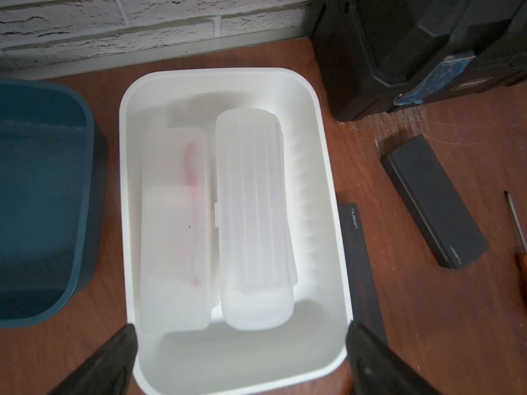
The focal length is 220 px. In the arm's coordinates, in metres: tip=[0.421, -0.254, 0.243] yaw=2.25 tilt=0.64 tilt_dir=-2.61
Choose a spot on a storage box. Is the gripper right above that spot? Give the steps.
Storage box: pixel (323, 192)
Spot straight below the gripper: (230, 277)
Error right in the picture ~ 0.119 m
Error up in the picture ~ 0.092 m
Picture right, in the arm's axes = (cos(yaw), sin(yaw)) = (cos(2.25), sin(2.25)) = (-0.628, 0.778)
Picture up, in the arm's axes = (-sin(yaw), cos(yaw)) = (-0.778, -0.628)
Move = error right * picture right + error up * picture up = 0.119 * (-0.628, 0.778) + 0.092 * (-0.778, -0.628) = (-0.146, 0.035) m
New position = tip + move = (0.421, -0.254) + (-0.146, 0.035) = (0.275, -0.219) m
Distance to move = sqrt((-0.146)**2 + 0.035**2) = 0.150 m
Lined up (within 0.02 m)? 0.150 >= 0.02, so no
